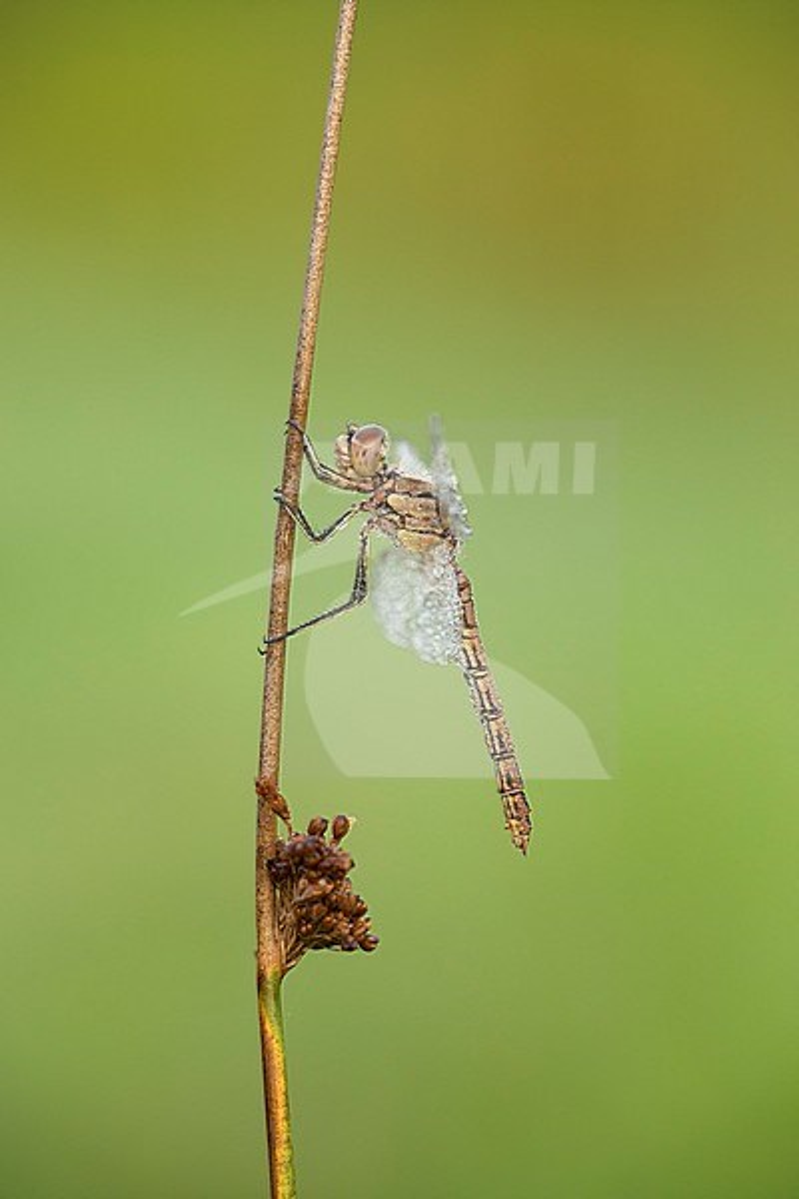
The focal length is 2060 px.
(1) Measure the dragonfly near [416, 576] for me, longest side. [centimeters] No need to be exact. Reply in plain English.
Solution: Approximately 4 centimeters.
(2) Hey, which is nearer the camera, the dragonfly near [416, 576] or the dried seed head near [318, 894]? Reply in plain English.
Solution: The dried seed head is closest.
